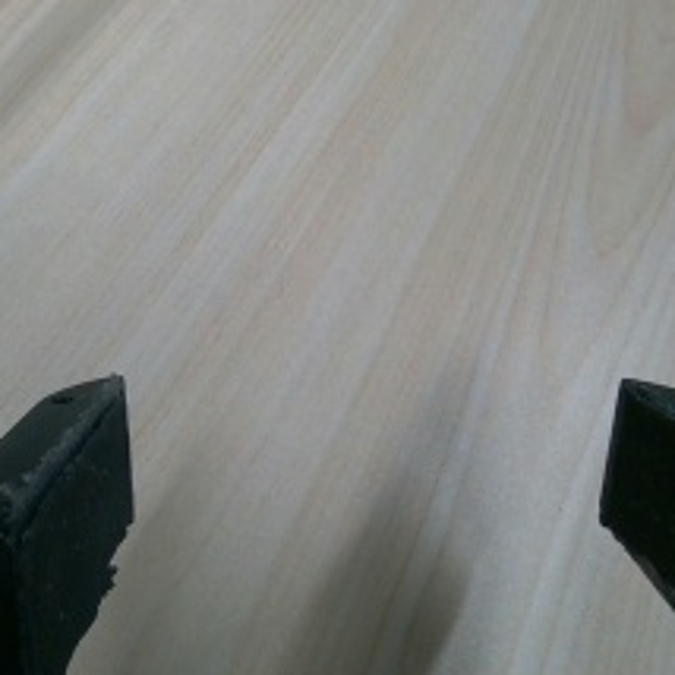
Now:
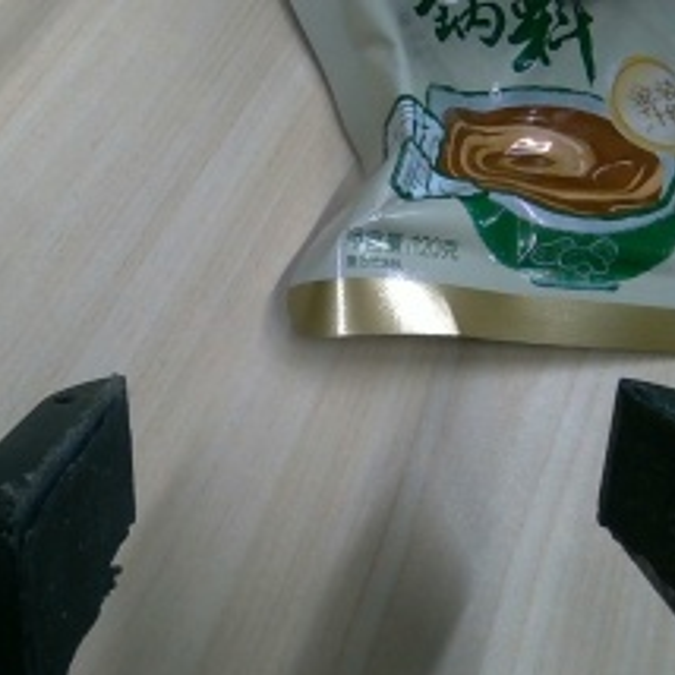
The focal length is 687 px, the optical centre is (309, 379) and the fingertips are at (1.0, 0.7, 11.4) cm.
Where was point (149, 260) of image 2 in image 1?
[206, 239]
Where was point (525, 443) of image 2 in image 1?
[563, 431]
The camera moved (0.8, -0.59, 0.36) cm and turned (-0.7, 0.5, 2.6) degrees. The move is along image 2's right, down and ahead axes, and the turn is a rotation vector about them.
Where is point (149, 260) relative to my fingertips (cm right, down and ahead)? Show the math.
Match in image 1: (206, 239)
Lens distortion: small
Corrected for the turn = (206, 239) rotated by (0.7, -0.5, -2.6) degrees = (193, 235)
Shift in x = 193 - 149 = 44 px
Pixels from centre = 193 - 309 = -116 px
Depth = (focal length * move right - pixels from centre * move ahead) / shift = (687 * 0.8 - (-116) * 0.36) / 44 = (549.6 - (-41.76)) / 44 = 591.36 / 44 = 13.4 cm
Right of the camera = (x - centre x) * depth / focal length = (149 - 309) * 13.4 / 687 = -3.1 cm
Down from the camera = (y - centre y) * depth / focal length = (260 - 379) * 13.4 / 687 = -2.3 cm
Offset = (right, down, depth) - fingertips = (-3.1, -2.3, 13.4) - (1.0, 0.7, 11.4) = (-4.1, -3.0, 2.0) cm
Between the fingers? no
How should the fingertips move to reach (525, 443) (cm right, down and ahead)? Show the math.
Match in image 1: (563, 431)
Lens distortion: small
Corrected for the turn = (563, 431) rotated by (0.7, -0.5, -2.6) degrees = (558, 411)
Shift in x = 558 - 525 = 33 px
Pixels from centre = 558 - 309 = 249 px
Depth = (focal length * move right - pixels from centre * move ahead) / shift = (687 * 0.8 - 249 * 0.36) / 33 = (549.6 - 89.64) / 33 = 459.96 / 33 = 13.9 cm
Right of the camera = (x - centre x) * depth / focal length = (525 - 309) * 13.9 / 687 = 4.4 cm
Down from the camera = (y - centre y) * depth / focal length = (443 - 379) * 13.9 / 687 = 1.3 cm
Offset = (right, down, depth) - fingertips = (4.4, 1.3, 13.9) - (1.0, 0.7, 11.4) = (3.4, 0.6, 2.5) cm
Between the fingers? no
